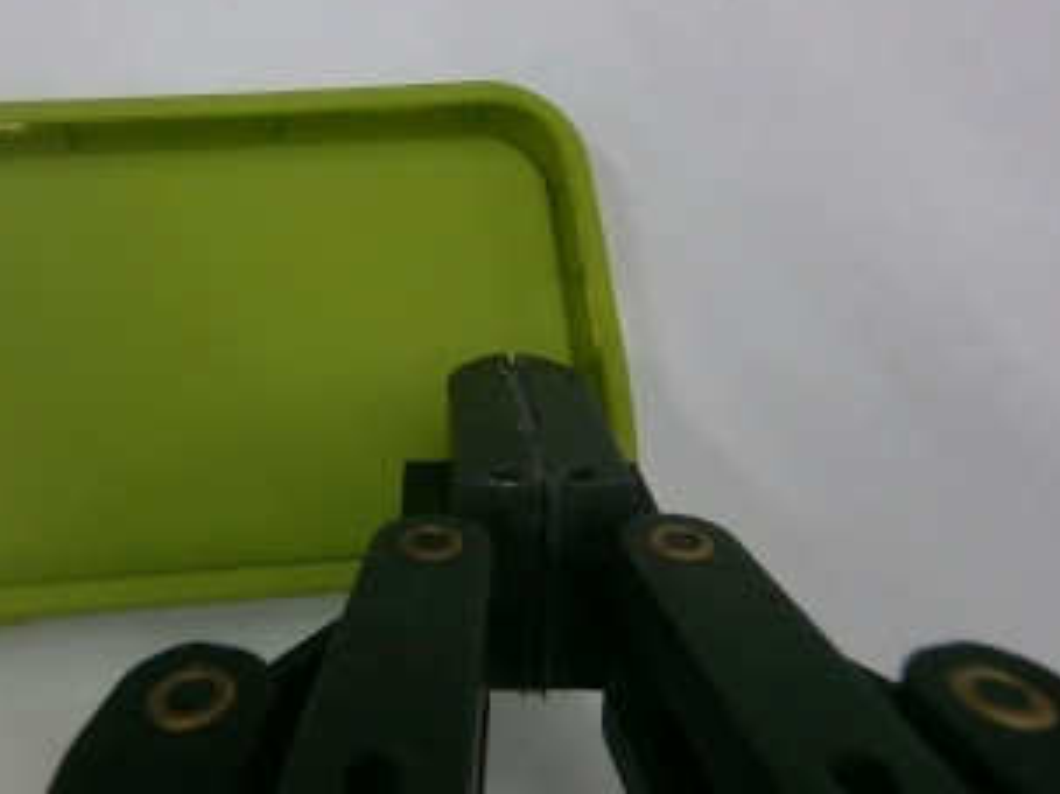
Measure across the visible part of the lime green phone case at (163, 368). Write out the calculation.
True span ≈ 7.9 cm
Edge pixels: (154, 99), (172, 603)
Span in the image = √((172 - 154)² + (603 - 99)²) = 504 px
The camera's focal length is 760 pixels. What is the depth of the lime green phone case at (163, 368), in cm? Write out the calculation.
Depth = focal length · true span / span in the image = 760 · 7.9 / 504 = 11.9 cm
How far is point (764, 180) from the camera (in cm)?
13.7
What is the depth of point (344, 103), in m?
0.12
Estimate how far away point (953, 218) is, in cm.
13.8
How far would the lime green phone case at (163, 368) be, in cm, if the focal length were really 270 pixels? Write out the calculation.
Depth = focal length · true span / span in the image = 270 · 7.9 / 504 = 4.2 cm
